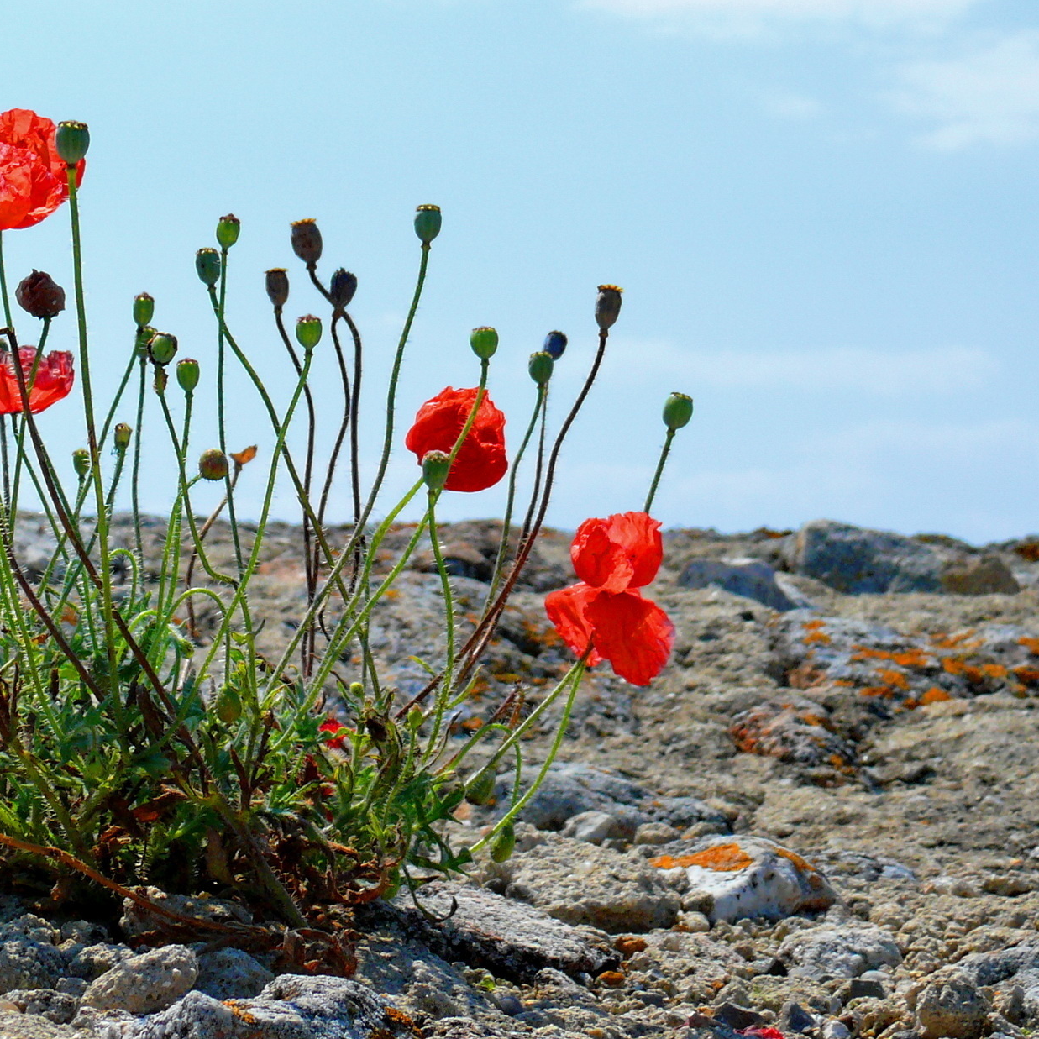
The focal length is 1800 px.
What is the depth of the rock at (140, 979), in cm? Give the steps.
Endpoints: (82, 1003), (199, 964)
Actual size ~ 14.8 cm
Size in pixels = sqrt((199 - 82)**2 + (1003 - 964)**2) = 123 px
Distance from the camera = focal length * actual size / size in pixels = 1800 * 14.8 / 123 = 216.6 cm
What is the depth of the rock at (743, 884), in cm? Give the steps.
Endpoints: (650, 860), (838, 898)
Actual size ~ 35.7 cm
Size in pixels = sqrt((838 - 650)**2 + (898 - 860)**2) = 192 px
Distance from the camera = focal length * actual size / size in pixels = 1800 * 35.7 / 192 = 334.7 cm
